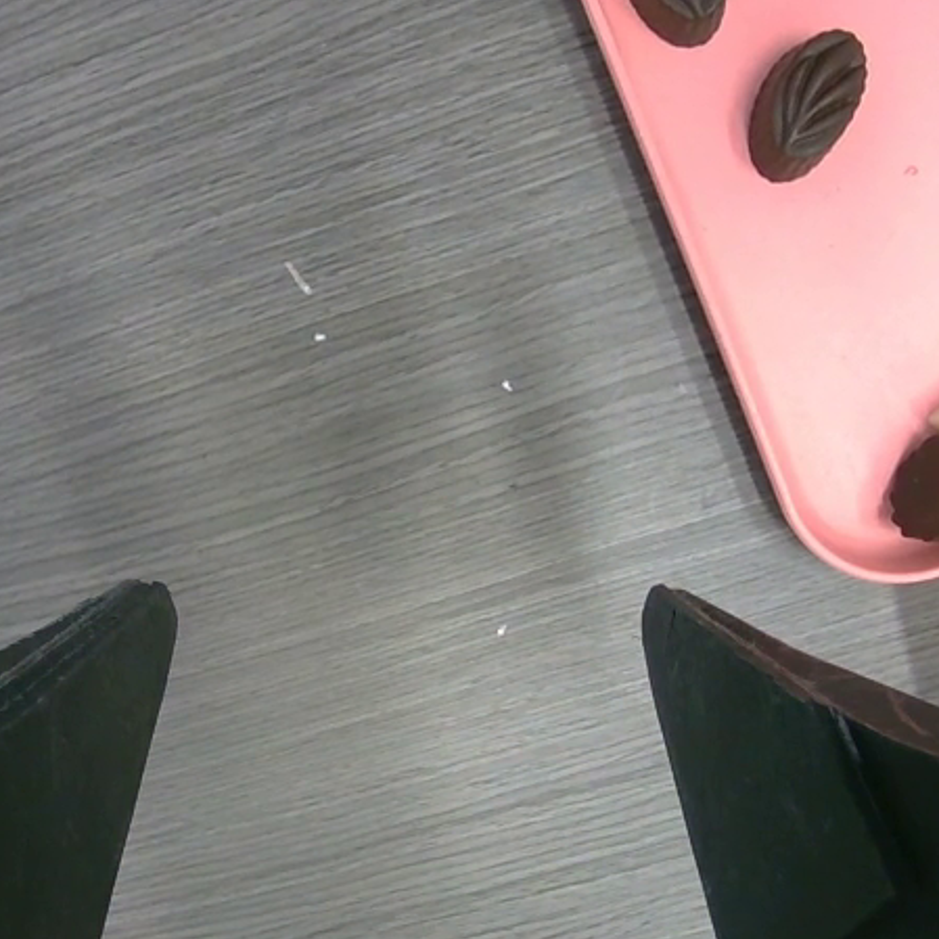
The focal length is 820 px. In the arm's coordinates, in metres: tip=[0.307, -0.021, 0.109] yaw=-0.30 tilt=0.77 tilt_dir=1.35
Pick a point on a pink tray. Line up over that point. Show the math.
Pink tray: pixel (862, 285)
Spot straight below the gripper: (432, 526)
Gap right in the picture ≈ 0.118 m
Gap up in the picture ≈ 0.069 m
Picture right, in the arm's axes = (cos(yaw), sin(yaw)) = (cos(-0.30), sin(-0.30)) = (0.955, -0.296)
Picture up, in the arm's axes = (-sin(yaw), cos(yaw)) = (0.296, 0.955)
Move = gap right × picture right + gap up × picture up = 0.118 × (0.955, -0.296) + 0.069 × (0.296, 0.955) = (0.133, 0.031) m
Goal = tip + move = (0.307, -0.021) + (0.133, 0.031) = (0.440, 0.010) m
Distance to move = √(0.133² + 0.031²) = 0.137 m
Lined up to begin with (within 0.02 m)? 0.137 ≥ 0.02, so no
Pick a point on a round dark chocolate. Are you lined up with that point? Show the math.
Round dark chocolate: pixel (680, 26)
Spot straight below the gripper: (432, 526)
Gap right in the picture ≈ 0.064 m
Gap up in the picture ≈ 0.133 m
Picture right, in the arm's axes = (cos(yaw), sin(yaw)) = (cos(-0.30), sin(-0.30)) = (0.955, -0.296)
Picture up, in the arm's axes = (-sin(yaw), cos(yaw)) = (0.296, 0.955)
Move = gap right × picture right + gap up × picture up = 0.064 × (0.955, -0.296) + 0.133 × (0.296, 0.955) = (0.100, 0.108) m
Goal = tip + move = (0.307, -0.021) + (0.100, 0.108) = (0.407, 0.087) m
Distance to move = √(0.100² + 0.108²) = 0.147 m
Lined up (within 0.02 m)? 0.147 ≥ 0.02, so no
